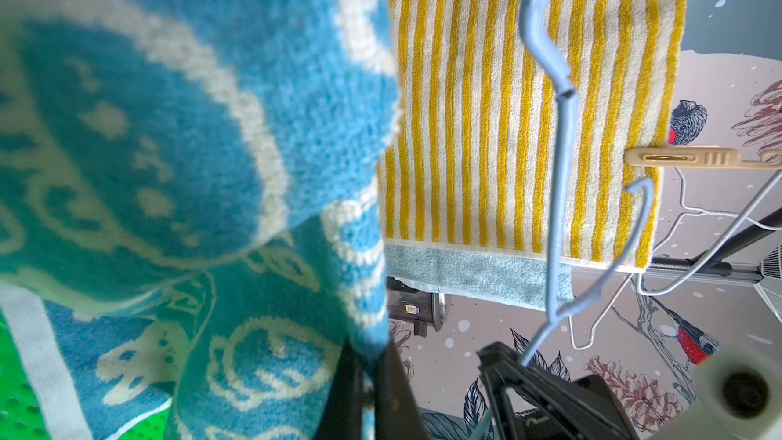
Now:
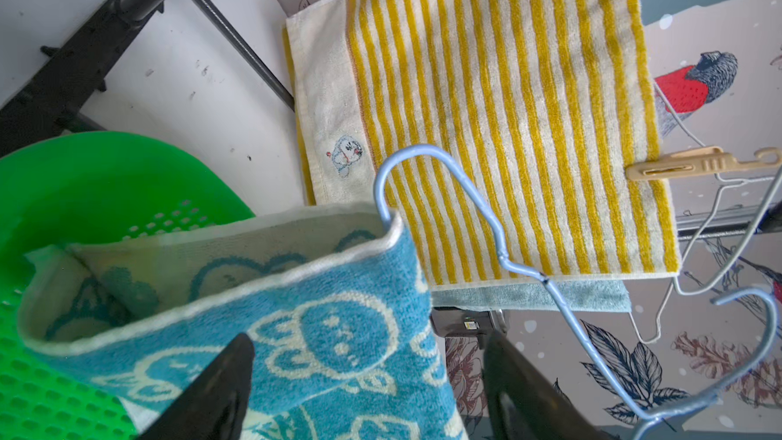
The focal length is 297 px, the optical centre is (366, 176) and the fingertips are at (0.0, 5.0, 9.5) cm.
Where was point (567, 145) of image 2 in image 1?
[576, 112]
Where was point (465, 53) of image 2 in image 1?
out of view
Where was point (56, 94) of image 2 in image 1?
out of view
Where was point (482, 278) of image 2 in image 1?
[450, 240]
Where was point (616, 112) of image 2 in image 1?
[636, 85]
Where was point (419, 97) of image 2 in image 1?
[433, 27]
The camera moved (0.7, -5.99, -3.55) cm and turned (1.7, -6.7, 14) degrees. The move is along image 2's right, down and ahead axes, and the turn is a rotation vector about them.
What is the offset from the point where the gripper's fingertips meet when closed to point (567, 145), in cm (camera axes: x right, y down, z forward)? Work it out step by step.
Match in image 1: (576, 112)
Lens distortion: small
Without the rotation = (576, 112) rotated by (-1.7, 6.7, -14) degrees = (607, 58)
Disparity in y = 58 - 145 = -87 px
Pixels from centre = 58 - 176 = -118 px
Depth = (focal length * move down - pixels from centre * move ahead) / disparity = (297 * (-5.99) - (-118) * (-3.55)) / (-87) = (-1779.03 - 418.9) / (-87) = -2197.93 / (-87) = 25.3 cm
Right of the camera: about 17.1 cm
Down from the camera: about -2.4 cm
From the fingertips = (right, down, depth) - fingertips = (17.1, -2.4, 25.3) - (0.0, 5.0, 9.5) = (17.1, -7.4, 15.8) cm
Between the fingers? no
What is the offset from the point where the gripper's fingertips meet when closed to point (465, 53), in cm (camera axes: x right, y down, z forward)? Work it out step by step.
Match in image 1: out of view, so can't triangulate
Depth by eye: about 27.9 cm
Right of the camera: about 9.3 cm
Down from the camera: about -10.8 cm
From the fingertips = (right, down, depth) - fingertips = (9.3, -10.8, 27.9) - (0.0, 5.0, 9.5) = (9.3, -15.8, 18.4) cm
Between the fingers? no
